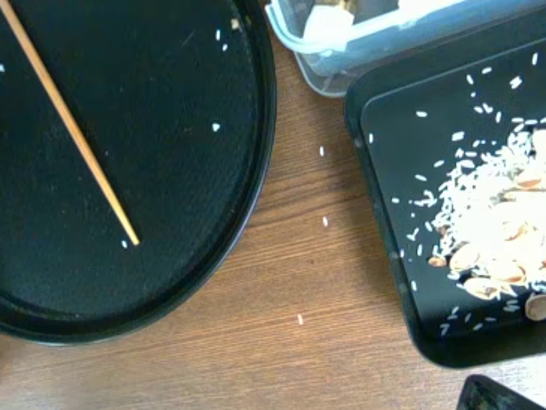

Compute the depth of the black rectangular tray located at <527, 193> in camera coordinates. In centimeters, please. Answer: Its depth is about 33 centimetres.
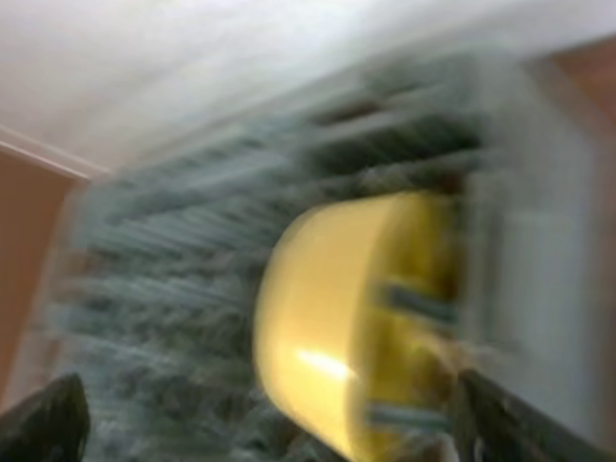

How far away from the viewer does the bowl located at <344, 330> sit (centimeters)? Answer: That's 17 centimetres.
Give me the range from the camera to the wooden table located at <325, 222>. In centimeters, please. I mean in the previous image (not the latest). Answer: Roughly 35 centimetres.
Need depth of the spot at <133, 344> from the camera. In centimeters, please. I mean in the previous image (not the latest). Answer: I'd say 38 centimetres.
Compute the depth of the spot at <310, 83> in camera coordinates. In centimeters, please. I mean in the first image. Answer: The depth is 35 centimetres.
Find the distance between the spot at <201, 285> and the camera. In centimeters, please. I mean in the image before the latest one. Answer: The camera is 35 centimetres from the spot at <201, 285>.
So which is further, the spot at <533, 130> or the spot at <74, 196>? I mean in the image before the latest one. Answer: The spot at <74, 196> is deeper.
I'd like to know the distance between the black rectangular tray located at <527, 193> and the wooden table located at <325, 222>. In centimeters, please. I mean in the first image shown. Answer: I'd say 13 centimetres.
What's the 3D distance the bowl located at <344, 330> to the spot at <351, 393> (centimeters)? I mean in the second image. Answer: Looks like 2 centimetres.
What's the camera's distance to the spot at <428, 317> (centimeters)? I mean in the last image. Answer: About 18 centimetres.
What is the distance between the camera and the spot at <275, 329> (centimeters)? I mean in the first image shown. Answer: The depth is 36 centimetres.
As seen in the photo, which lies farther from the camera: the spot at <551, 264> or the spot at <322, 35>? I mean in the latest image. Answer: The spot at <322, 35> is more distant.
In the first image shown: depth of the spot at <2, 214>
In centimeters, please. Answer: The depth is 40 centimetres.
